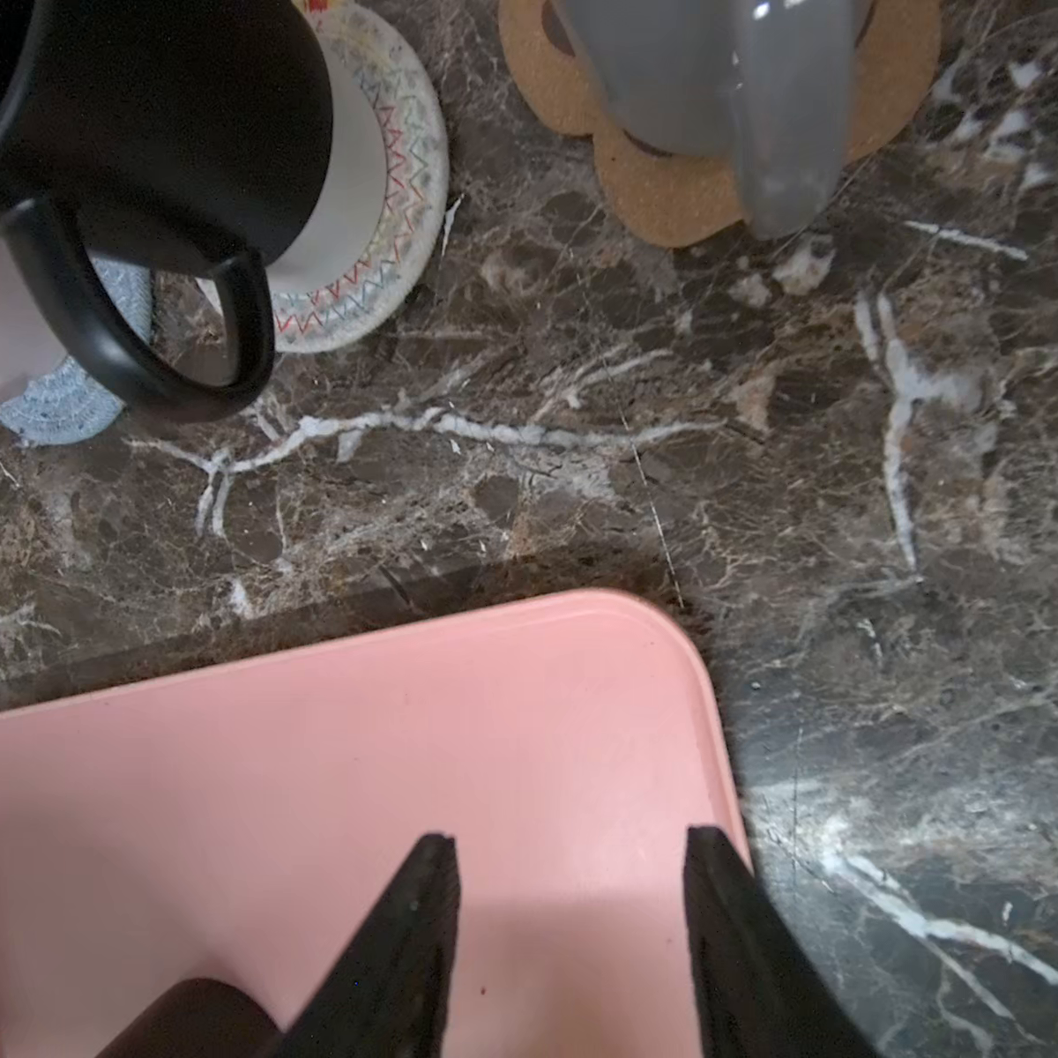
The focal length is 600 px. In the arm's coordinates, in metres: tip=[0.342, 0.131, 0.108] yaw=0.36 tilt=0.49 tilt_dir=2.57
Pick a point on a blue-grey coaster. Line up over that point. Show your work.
Blue-grey coaster: at (64, 404)
Where the gripper would land: (657, 673)
Offset right in the image ≈ -0.237 m
Offset up in the image ≈ 0.084 m
Image right, in the arm's axes = (cos(yaw), sin(yaw)) = (cos(0.36), sin(0.36)) = (0.936, 0.352)
Image up, in the arm's axes = (-sin(yaw), cos(yaw)) = (-0.352, 0.936)
Move = offset right × image right + offset up × image up = -0.237 × (0.936, 0.352) + 0.084 × (-0.352, 0.936) = (-0.251, -0.005) m
Target = tip + move = (0.342, 0.131) + (-0.251, -0.005) = (0.091, 0.126) m
Distance to move = √((-0.251)² + (-0.005)²) = 0.251 m
Lined up before the move (within 0.02 m)? 0.251 ≥ 0.02, so no
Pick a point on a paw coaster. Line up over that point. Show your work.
Paw coaster: at (662, 192)
Where the gripper would land: (657, 673)
Offset right in the image ≈ 0.001 m
Offset up in the image ≈ 0.131 m
Image right, in the arm's axes = (cos(yaw), sin(yaw)) = (cos(0.36), sin(0.36)) = (0.936, 0.352)
Image up, in the arm's axes = (-sin(yaw), cos(yaw)) = (-0.352, 0.936)
Move = offset right × image right + offset up × image up = 0.001 × (0.936, 0.352) + 0.131 × (-0.352, 0.936) = (-0.045, 0.123) m
Target = tip + move = (0.342, 0.131) + (-0.045, 0.123) = (0.297, 0.254) m
Distance to move = √((-0.045)² + 0.123²) = 0.131 m
Lined up before the move (within 0.02 m)? 0.131 ≥ 0.02, so no
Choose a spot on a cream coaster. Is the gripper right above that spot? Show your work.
Cream coaster: at (395, 201)
Where the gripper would land: (657, 673)
Offset right in the image ≈ -0.084 m
Offset up in the image ≈ 0.138 m
Image right, in the arm's axes = (cos(yaw), sin(yaw)) = (cos(0.36), sin(0.36)) = (0.936, 0.352)
Image up, in the arm's axes = (-sin(yaw), cos(yaw)) = (-0.352, 0.936)
Move = offset right × image right + offset up × image up = -0.084 × (0.936, 0.352) + 0.138 × (-0.352, 0.936) = (-0.127, 0.100) m
Target = tip + move = (0.342, 0.131) + (-0.127, 0.100) = (0.215, 0.231) m
Distance to move = √((-0.127)² + 0.100²) = 0.162 m
Lined up (within 0.02 m)? 0.162 ≥ 0.02, so no
